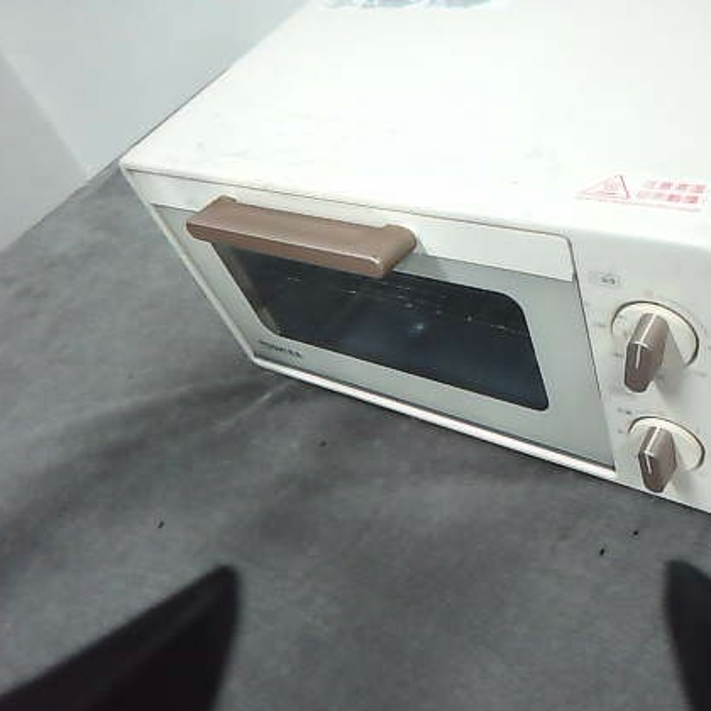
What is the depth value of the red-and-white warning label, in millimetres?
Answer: Roughly 301 millimetres from the viewpoint.
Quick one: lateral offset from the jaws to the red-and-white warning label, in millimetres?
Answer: Roughly 72 millimetres to the right.
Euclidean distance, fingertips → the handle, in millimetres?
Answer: 263 millimetres from the fingertips.
